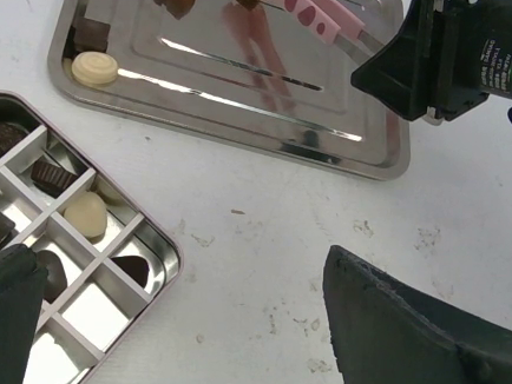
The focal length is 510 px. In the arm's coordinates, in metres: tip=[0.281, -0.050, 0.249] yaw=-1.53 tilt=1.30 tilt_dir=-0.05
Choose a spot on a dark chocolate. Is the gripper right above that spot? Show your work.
Dark chocolate: pixel (133, 265)
Going straight down, the gripper lands at: (94, 335)
Offset right in the image: about 0.025 m
Offset up in the image: about 0.052 m
Image right, in the arm's axes = (cos(yaw), sin(yaw)) = (cos(-1.53), sin(-1.53)) = (0.041, -0.999)
Image up, in the arm's axes = (-sin(yaw), cos(yaw)) = (0.999, 0.041)
Move = offset right * image right + offset up * image up = 0.025 * (0.041, -0.999) + 0.052 * (0.999, 0.041) = (0.053, -0.023) m
Goal = tip + move = (0.281, -0.050) + (0.053, -0.023) = (0.334, -0.073) m
Distance to move = sqrt(0.053^2 + (-0.023)^2) = 0.058 m
Lined up (within 0.02 m)? 0.058 >= 0.02, so no
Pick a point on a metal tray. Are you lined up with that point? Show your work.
Metal tray: pixel (230, 74)
Going straight down, the gripper lands at: (94, 335)
Offset right in the image: about 0.110 m
Offset up in the image: about 0.250 m
Image right, in the arm's axes = (cos(yaw), sin(yaw)) = (cos(-1.53), sin(-1.53)) = (0.041, -0.999)
Image up, in the arm's axes = (-sin(yaw), cos(yaw)) = (0.999, 0.041)
Move = offset right * image right + offset up * image up = 0.110 * (0.041, -0.999) + 0.250 * (0.999, 0.041) = (0.254, -0.100) m
Goal = tip + move = (0.281, -0.050) + (0.254, -0.100) = (0.535, -0.150) m
Distance to move = sqrt(0.254^2 + (-0.100)^2) = 0.273 m
Lined up (within 0.02 m)? 0.273 >= 0.02, so no
